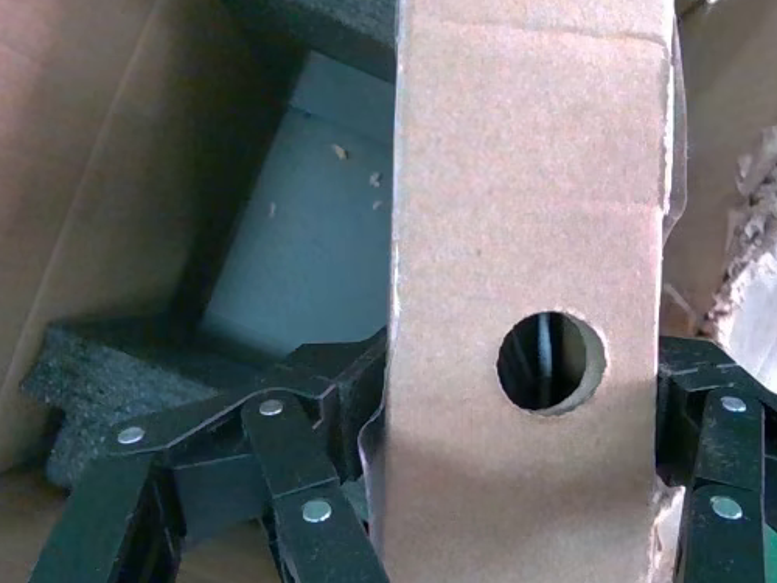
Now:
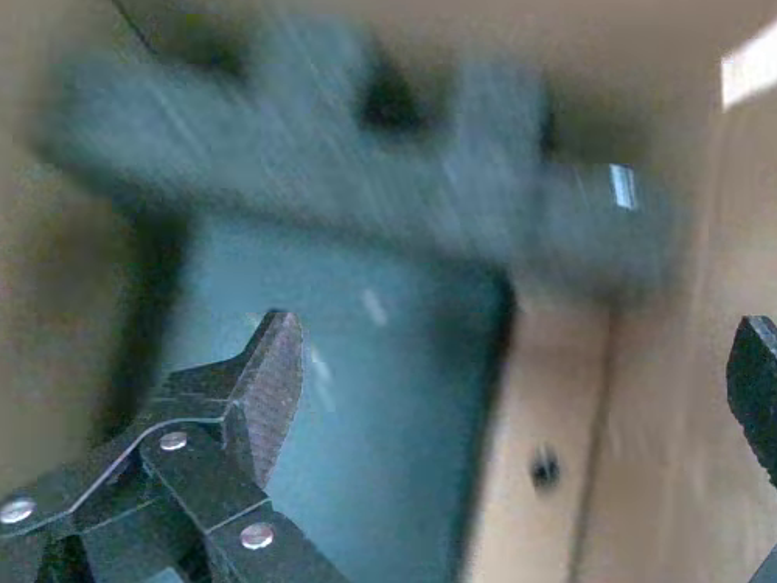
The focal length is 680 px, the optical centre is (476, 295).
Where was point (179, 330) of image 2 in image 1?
[272, 138]
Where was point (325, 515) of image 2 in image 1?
[350, 296]
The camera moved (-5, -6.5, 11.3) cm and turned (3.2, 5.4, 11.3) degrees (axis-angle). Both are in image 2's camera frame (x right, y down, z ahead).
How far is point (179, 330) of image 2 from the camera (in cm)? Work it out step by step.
In image 1: (272, 138)
Lens distortion: small
Corrected for the turn = (272, 138) rotated by (-3.2, -5.4, -11.3) degrees = (178, 223)
Shift in y = 223 - 330 = -107 px
Pixels from centre = 223 - 295 = -72 px
Depth = (focal length * move down - pixels from centre * move ahead) / shift = (680 * (-6.5) - (-72) * 11.3) / (-107) = (-4420 - (-813.6)) / (-107) = -3606.4 / (-107) = 33.7 cm
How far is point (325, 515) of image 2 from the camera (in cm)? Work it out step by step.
In image 1: (350, 296)
Lens distortion: small
Corrected for the turn = (350, 296) rotated by (-3.2, -5.4, -11.3) degrees = (289, 366)
Shift in y = 366 - 515 = -149 px
Pixels from centre = 366 - 295 = 71 px
Depth = (focal length * move down - pixels from centre * move ahead) / shift = (680 * (-6.5) - 71 * 11.3) / (-149) = (-4420 - 802.3) / (-149) = -5222.3 / (-149) = 35.0 cm
